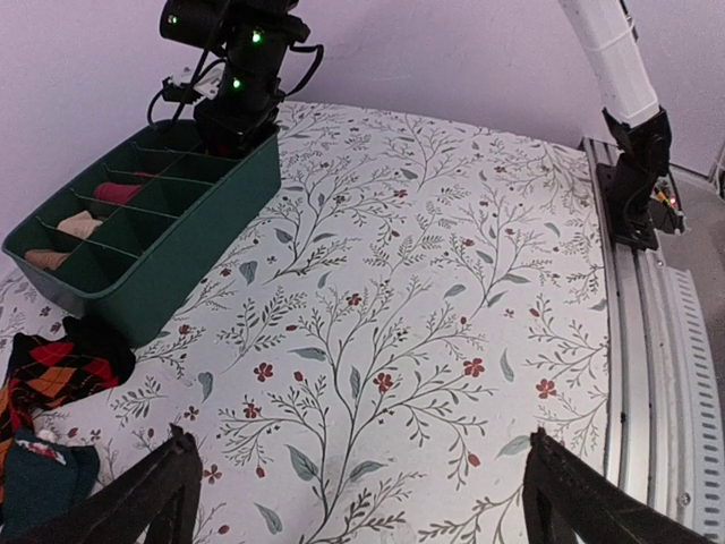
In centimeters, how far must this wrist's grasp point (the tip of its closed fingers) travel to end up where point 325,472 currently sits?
16.9

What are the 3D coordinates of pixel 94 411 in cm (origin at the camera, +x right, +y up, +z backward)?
(-22.7, -12.4, -26.2)

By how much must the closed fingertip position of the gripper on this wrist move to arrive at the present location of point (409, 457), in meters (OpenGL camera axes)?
(0.034, -0.079, -0.149)

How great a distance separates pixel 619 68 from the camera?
30.5 cm

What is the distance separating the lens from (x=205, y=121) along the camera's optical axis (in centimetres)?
38.1

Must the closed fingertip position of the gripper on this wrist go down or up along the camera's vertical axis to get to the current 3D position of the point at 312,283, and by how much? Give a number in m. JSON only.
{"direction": "up", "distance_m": 0.036}

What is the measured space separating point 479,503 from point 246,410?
0.181 metres

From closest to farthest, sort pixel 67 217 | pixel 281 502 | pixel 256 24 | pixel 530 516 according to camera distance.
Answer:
1. pixel 530 516
2. pixel 281 502
3. pixel 256 24
4. pixel 67 217

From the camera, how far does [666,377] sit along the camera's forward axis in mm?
261

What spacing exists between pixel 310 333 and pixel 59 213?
35.5cm

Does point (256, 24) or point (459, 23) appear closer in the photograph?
point (256, 24)

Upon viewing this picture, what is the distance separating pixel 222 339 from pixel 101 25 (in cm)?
54.6

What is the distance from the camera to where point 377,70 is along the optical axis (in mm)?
693

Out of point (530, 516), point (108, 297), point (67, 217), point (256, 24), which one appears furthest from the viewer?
point (67, 217)

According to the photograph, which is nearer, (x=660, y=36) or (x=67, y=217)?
(x=67, y=217)

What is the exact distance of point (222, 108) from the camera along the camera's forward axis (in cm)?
37.2

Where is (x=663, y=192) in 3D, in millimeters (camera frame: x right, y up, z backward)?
(459, 113, -451)

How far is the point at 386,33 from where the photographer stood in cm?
63.3

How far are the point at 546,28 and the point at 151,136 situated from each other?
66.0 centimetres

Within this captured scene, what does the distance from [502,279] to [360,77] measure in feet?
1.790

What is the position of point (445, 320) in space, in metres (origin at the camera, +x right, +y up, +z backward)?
(0.075, -0.046, -0.328)

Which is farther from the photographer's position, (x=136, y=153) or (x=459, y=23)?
(x=459, y=23)

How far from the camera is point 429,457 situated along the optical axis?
0.242m

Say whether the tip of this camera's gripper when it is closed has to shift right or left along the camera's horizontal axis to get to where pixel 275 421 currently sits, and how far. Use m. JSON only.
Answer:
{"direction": "left", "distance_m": 0.062}

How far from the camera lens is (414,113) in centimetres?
72.7

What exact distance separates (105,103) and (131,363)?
1.547 feet

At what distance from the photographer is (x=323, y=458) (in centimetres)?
24.4
